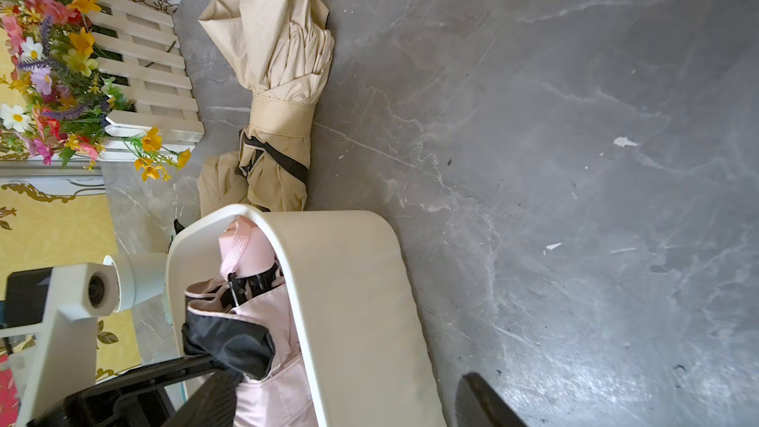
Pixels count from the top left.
the white storage box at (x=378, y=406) offset from gripper (L/R)	Right: 1 inch
the beige umbrella at (x=265, y=22) vertical alignment error from the gripper's centerline, hand camera	Up: 4 inches
the beige umbrella at (x=265, y=22) forward distance from tips along the gripper's pointing direction	9 inches
